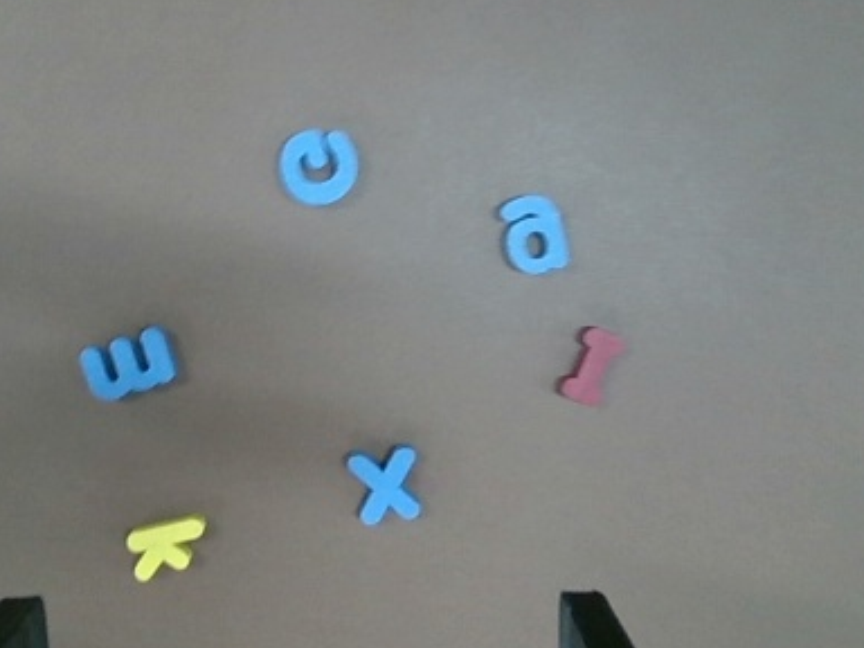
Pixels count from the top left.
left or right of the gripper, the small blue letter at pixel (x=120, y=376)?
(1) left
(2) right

(1) left

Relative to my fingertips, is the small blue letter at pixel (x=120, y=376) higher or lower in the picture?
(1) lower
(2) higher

(2) higher

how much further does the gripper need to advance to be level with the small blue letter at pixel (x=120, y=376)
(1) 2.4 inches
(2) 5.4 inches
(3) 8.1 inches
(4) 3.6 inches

(3) 8.1 inches

